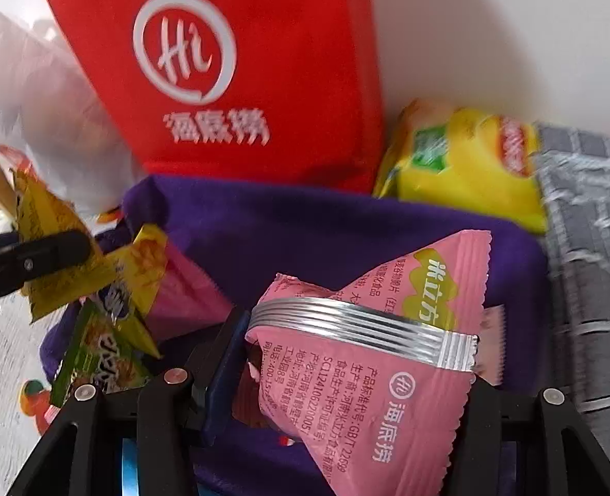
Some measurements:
**Question:** The purple cloth near [313, 223] is how far from the camera (cm)? Leave out the unit.
**Answer:** 24.3

**Question:** How far does the green packet near [102, 357] lie from the point of view of this shot (cm)? Leave out the unit.
**Answer:** 16.2

**Question:** Let me know the depth of the spot at pixel [278, 411]. In cm, please. Leave out the unit.
**Answer:** 7.7

**Question:** Which has more distance from the camera: the yellow chip bag near [462, 167] or the pink snack packet near [376, 378]?
**Answer:** yellow chip bag

**Question:** Quick one: depth of the spot at pixel [584, 139] (cm)? Leave out the unit.
**Answer:** 17.2

**Question:** Of the spot at pixel [217, 156] and the spot at pixel [58, 277], which is a longer way from the camera?
**Answer:** spot at pixel [217, 156]

**Question:** Say the depth of the spot at pixel [303, 462]. In cm, please. Leave out the unit.
**Answer:** 15.8

